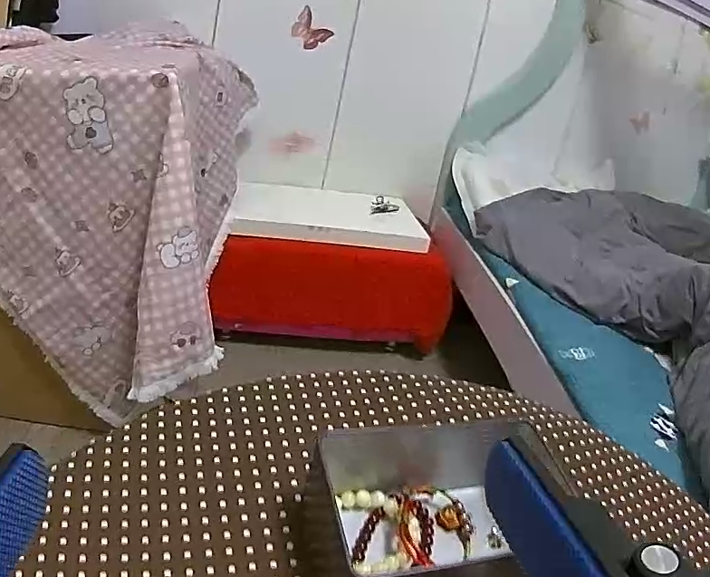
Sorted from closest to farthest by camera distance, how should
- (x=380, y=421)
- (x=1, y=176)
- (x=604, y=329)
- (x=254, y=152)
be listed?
(x=380, y=421) → (x=1, y=176) → (x=604, y=329) → (x=254, y=152)

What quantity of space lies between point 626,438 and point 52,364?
3.642 ft

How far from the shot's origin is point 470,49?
158.8 cm

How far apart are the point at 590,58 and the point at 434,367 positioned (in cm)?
114.2

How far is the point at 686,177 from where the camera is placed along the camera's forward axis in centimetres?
192.1

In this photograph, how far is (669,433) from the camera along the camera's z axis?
926mm

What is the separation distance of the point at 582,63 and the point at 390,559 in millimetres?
1788

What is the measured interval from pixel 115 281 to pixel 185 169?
0.248 m

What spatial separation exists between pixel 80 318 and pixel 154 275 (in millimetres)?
208

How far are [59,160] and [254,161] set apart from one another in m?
0.849

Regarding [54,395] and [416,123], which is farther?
[416,123]

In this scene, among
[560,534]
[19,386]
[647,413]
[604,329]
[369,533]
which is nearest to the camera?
[560,534]

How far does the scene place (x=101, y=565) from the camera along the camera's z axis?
0.828 ft

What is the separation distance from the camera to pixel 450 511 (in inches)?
13.39

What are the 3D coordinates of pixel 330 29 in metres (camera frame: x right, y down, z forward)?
(-0.052, -0.745, 1.496)

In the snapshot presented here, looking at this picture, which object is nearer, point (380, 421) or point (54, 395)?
point (380, 421)

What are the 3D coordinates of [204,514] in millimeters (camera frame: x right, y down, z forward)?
(-86, 134, 303)

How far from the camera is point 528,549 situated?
9.3cm

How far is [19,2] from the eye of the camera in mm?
1030

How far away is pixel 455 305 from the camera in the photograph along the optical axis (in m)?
1.800

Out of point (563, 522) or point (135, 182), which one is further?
point (135, 182)

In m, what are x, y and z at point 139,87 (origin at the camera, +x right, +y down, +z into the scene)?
(-0.342, -0.331, 0.822)

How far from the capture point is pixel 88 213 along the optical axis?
0.893 metres
